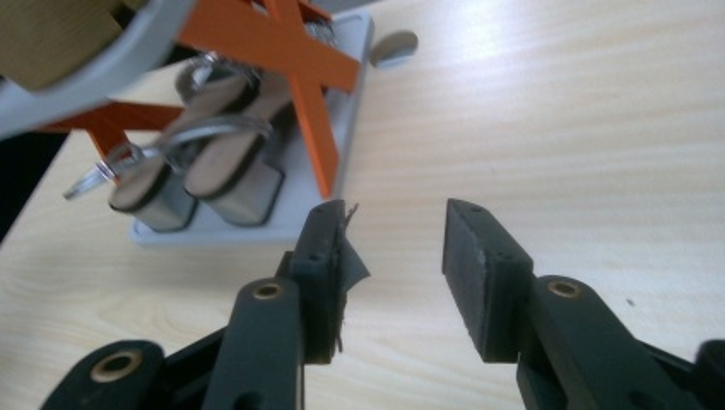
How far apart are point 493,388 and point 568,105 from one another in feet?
0.605

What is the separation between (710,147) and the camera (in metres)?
0.199

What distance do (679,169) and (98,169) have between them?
0.395m

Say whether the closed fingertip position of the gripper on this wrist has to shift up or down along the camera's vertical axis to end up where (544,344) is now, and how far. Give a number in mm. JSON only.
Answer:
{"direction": "down", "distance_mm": 17}

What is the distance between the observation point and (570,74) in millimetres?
256

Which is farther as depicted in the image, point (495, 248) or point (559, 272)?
point (559, 272)

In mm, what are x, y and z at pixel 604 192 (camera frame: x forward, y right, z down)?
(211, 139, -7)

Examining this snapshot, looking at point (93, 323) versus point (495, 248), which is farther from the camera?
point (93, 323)

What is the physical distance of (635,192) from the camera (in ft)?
0.670

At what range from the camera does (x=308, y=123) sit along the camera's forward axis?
0.258 meters

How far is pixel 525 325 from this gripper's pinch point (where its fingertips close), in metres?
0.049

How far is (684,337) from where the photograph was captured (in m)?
0.168

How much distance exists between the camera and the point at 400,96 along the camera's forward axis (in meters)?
0.315

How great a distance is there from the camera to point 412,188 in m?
0.268

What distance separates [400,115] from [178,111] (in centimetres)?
26.0

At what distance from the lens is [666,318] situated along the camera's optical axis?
0.173m

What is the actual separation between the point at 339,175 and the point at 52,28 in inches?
7.41

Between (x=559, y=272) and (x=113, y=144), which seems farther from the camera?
(x=113, y=144)

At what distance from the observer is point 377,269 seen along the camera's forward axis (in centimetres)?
25.1

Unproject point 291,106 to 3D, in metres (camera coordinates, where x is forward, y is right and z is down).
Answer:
(0.321, -0.061, -0.085)

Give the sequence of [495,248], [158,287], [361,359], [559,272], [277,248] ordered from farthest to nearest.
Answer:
[158,287] → [277,248] → [361,359] → [559,272] → [495,248]

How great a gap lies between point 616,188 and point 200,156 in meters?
0.285

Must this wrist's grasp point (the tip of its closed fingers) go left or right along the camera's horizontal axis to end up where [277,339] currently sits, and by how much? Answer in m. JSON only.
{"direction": "left", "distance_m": 0.022}

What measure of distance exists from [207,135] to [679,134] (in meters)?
0.317

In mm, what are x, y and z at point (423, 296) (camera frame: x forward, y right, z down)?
(229, 38, 56)

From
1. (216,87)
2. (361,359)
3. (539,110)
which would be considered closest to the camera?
(361,359)

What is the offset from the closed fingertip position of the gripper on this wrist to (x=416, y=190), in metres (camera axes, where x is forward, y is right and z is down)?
(0.154, 0.030, -0.017)
